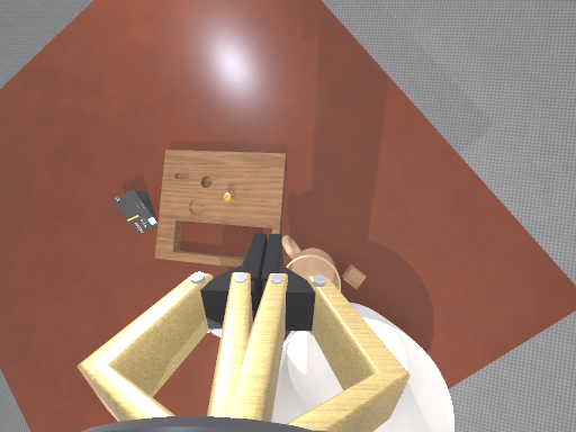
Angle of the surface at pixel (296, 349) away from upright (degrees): 90
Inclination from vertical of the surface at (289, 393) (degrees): 11
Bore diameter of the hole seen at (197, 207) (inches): 1.1
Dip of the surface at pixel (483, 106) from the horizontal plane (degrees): 0
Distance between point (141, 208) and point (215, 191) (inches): 5.6
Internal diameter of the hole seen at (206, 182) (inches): 0.8
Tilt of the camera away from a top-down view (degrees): 9
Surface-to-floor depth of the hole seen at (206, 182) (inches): 0.4
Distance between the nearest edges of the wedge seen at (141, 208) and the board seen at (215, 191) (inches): 0.5
